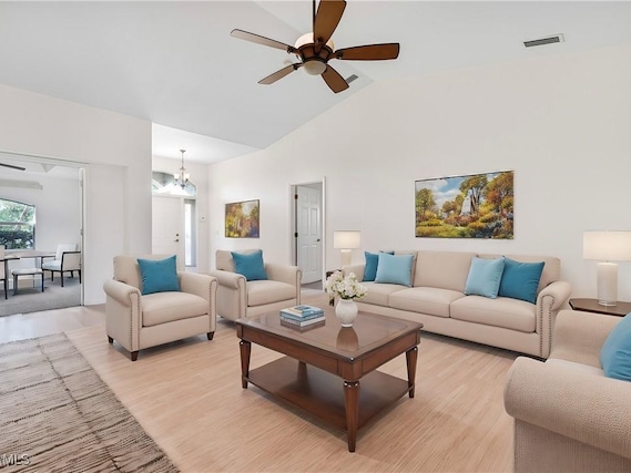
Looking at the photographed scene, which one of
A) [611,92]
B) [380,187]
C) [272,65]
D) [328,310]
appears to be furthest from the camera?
[380,187]

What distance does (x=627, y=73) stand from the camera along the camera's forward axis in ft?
10.7

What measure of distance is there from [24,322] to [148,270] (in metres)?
2.00

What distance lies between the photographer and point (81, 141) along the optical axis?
4.58 m

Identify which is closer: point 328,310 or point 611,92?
point 328,310

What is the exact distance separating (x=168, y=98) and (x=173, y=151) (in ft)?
8.18

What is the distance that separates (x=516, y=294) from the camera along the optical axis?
330 cm

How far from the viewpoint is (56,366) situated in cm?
273

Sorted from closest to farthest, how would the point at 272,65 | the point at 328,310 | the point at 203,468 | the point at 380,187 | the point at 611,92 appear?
the point at 203,468, the point at 328,310, the point at 611,92, the point at 272,65, the point at 380,187

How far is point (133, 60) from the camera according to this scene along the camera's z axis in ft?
12.5

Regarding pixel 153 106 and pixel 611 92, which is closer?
pixel 611 92

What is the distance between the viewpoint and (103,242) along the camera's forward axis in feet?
16.4

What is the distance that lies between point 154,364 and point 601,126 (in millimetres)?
4820

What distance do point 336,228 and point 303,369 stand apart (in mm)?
3362

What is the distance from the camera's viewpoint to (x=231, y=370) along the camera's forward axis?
271 cm

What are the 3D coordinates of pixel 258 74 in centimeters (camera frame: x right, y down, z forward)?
(-76, -217, 442)

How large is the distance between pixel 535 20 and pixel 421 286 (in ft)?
9.51

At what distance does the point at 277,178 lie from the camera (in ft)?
21.7

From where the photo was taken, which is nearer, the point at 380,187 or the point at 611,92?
the point at 611,92

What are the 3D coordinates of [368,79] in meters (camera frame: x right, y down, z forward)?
(0.80, -2.36, 4.99)

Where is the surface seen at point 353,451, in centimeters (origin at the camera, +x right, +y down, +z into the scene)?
(20, 114, 175)

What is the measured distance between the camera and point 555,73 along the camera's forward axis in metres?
3.62

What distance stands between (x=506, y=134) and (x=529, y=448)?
11.8 ft
